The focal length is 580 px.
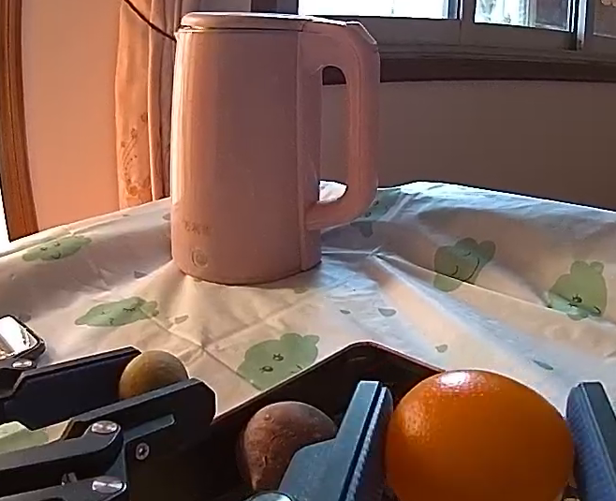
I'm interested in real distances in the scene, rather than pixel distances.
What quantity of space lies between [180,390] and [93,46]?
1.013 meters

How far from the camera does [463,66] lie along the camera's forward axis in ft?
4.539

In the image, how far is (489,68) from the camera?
1.421 metres

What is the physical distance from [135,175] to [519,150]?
3.487ft

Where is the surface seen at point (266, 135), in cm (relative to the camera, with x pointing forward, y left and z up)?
(44.6, 3.5, 8.9)

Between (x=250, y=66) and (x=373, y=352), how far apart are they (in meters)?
0.248

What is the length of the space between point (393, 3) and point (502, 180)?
0.585m

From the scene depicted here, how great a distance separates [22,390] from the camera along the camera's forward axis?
6.38 inches

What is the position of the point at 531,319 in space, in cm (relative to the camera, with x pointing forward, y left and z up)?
(37.0, -15.1, -4.8)

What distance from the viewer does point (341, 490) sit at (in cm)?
8.6

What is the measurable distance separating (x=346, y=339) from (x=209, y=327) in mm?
99

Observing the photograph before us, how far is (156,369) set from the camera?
181 millimetres

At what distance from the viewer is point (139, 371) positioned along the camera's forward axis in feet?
0.592

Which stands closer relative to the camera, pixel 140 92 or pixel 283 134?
pixel 283 134

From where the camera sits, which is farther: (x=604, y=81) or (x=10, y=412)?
(x=604, y=81)

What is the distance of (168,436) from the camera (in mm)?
155

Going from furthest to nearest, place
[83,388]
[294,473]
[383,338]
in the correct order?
[383,338] → [83,388] → [294,473]

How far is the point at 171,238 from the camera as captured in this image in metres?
0.518

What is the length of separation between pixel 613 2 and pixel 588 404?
7.060 ft

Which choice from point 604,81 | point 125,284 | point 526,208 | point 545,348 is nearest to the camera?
point 545,348

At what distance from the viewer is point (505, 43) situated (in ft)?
4.980

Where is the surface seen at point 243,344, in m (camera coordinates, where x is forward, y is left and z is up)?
(0.381, 0.044, -0.061)

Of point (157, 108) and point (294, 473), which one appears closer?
point (294, 473)
